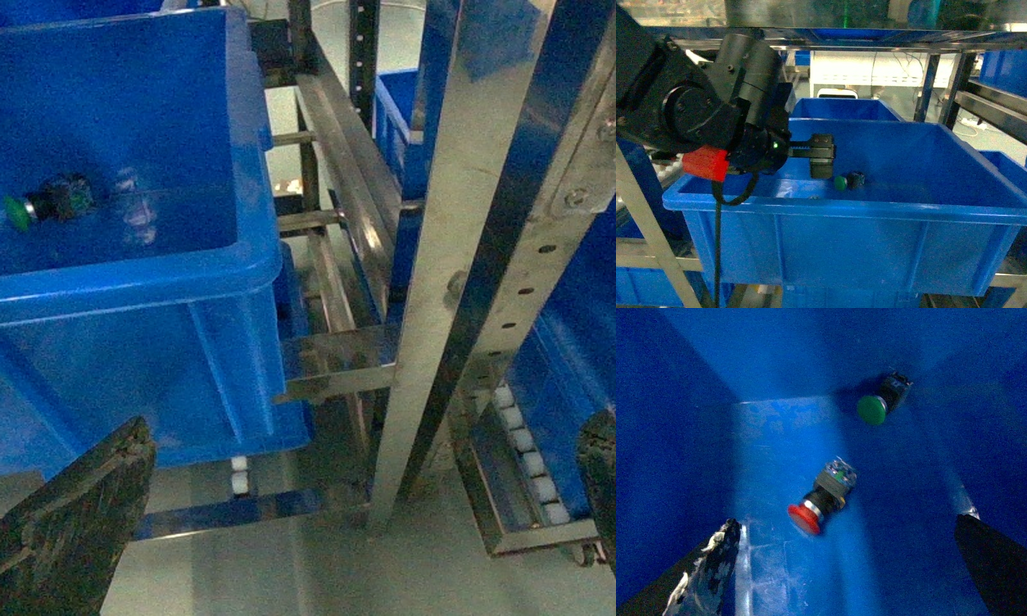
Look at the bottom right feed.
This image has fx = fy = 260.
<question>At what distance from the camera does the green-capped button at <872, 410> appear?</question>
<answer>29 centimeters</answer>
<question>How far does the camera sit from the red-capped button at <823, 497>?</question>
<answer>24 centimeters</answer>
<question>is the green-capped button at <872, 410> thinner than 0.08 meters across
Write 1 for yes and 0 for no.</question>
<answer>1</answer>
